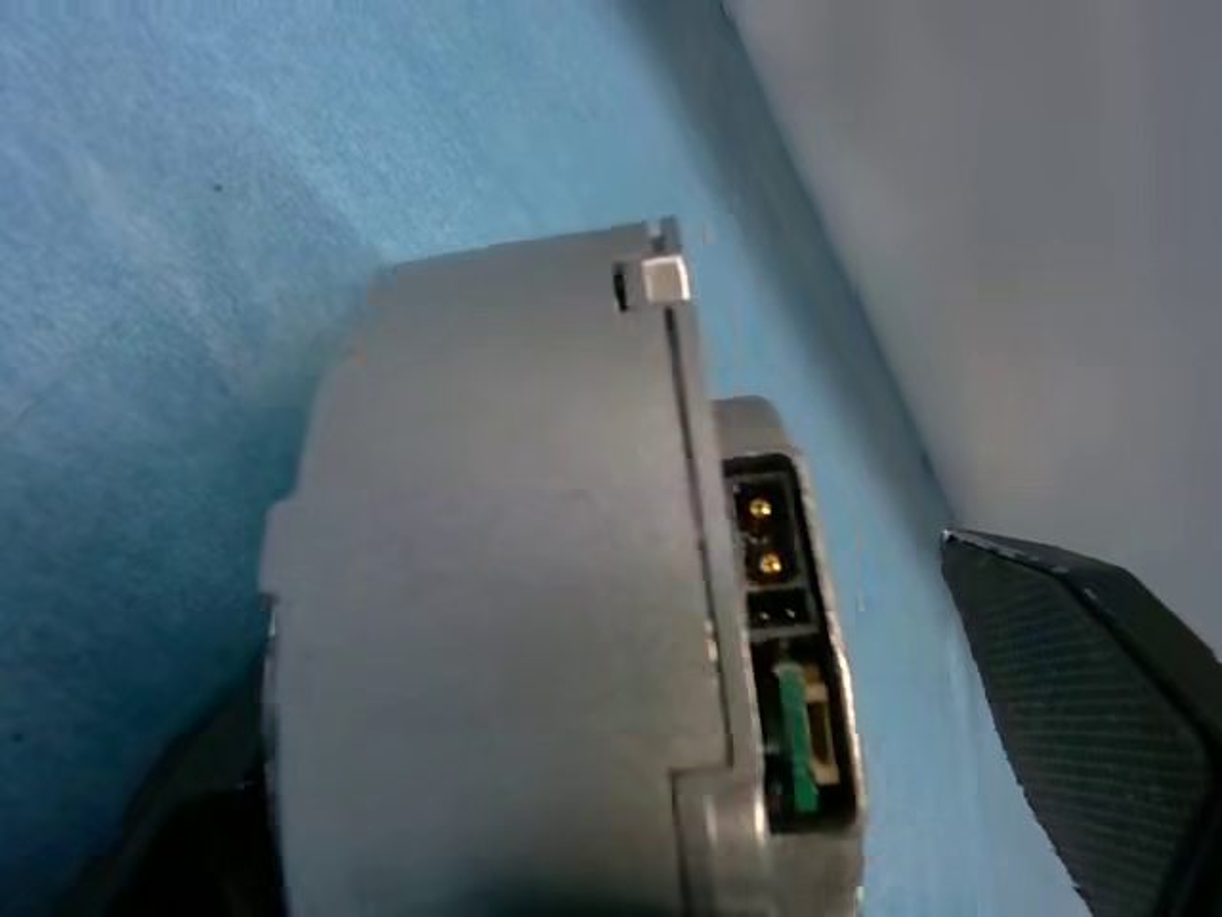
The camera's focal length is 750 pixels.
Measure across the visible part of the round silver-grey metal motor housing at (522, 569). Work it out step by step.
Actual size: about 5.2 cm
Edges: (260, 573), (825, 566)
Apparent size = sqrt((825 - 260)^2 + (573 - 566)^2) = 565 px
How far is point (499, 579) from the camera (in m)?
0.061
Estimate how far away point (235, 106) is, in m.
0.101
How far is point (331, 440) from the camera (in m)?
0.067
